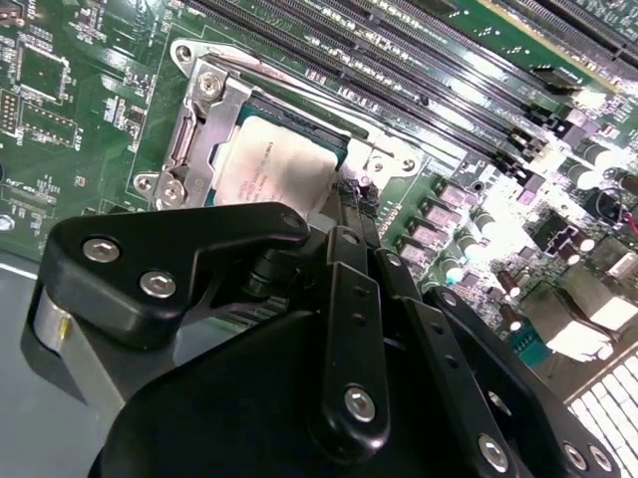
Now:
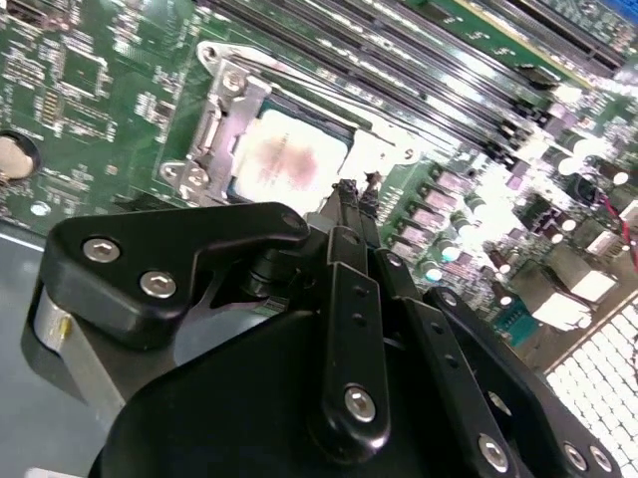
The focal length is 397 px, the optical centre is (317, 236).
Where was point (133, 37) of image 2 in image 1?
[97, 34]
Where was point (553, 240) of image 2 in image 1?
[569, 261]
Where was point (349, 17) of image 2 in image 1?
[340, 11]
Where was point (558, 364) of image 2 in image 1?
[575, 398]
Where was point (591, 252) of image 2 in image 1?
[612, 274]
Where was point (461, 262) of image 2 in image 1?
[466, 283]
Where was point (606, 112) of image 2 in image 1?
[631, 118]
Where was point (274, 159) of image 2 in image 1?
[258, 171]
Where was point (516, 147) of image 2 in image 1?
[529, 159]
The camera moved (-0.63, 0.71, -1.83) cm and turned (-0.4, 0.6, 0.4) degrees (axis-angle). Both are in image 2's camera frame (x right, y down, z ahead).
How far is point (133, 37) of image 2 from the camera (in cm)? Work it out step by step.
In image 1: (97, 34)
Lens distortion: small
Corrected for the turn = (97, 34) rotated by (0.4, -0.6, -0.4) degrees = (89, 31)
Shift in x = 89 - 133 = -44 px
Pixels from centre = 89 - 317 = -228 px
Depth = (focal length · move right - pixels from centre · move ahead) / shift = (397 · (-0.63) - (-228) · (-1.83)) / (-44) = (-250.11 - 417.24) / (-44) = -667.35 / (-44) = 15.2 cm
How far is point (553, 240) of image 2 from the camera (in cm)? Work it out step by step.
In image 1: (569, 261)
Lens distortion: small
Corrected for the turn = (569, 261) rotated by (0.4, -0.6, -0.4) degrees = (563, 256)
Shift in y = 256 - 240 = 16 px
Pixels from centre = 256 - 236 = 20 px
Depth = (focal length · move down - pixels from centre · move ahead) / shift = (397 · 0.71 - 20 · (-1.83)) / 16 = (281.87 - (-36.6)) / 16 = 318.47 / 16 = 19.9 cm
